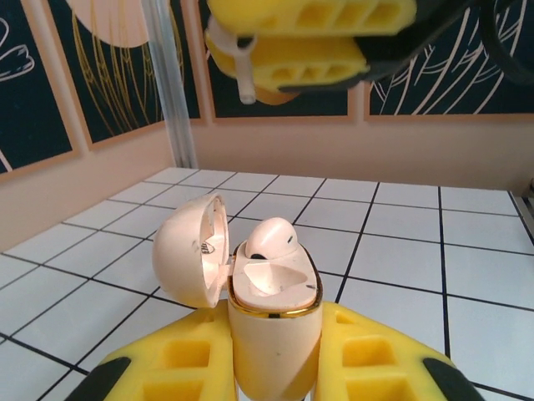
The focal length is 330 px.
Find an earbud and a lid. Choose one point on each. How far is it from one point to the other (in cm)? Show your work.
Earbud: pixel (273, 240), depth ≈ 9.4 cm
Lid: pixel (189, 254), depth ≈ 6.7 cm
Difference across the image ≈ 1.8 cm
Depth difference = 9.4 − 6.7 = 2.7 cm
Distance = √(difference across the image² + depth difference²) = √(1.8² + 2.7²) = 3.2 cm
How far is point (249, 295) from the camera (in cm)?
7.2
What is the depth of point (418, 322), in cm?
30.2
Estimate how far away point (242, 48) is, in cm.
11.0
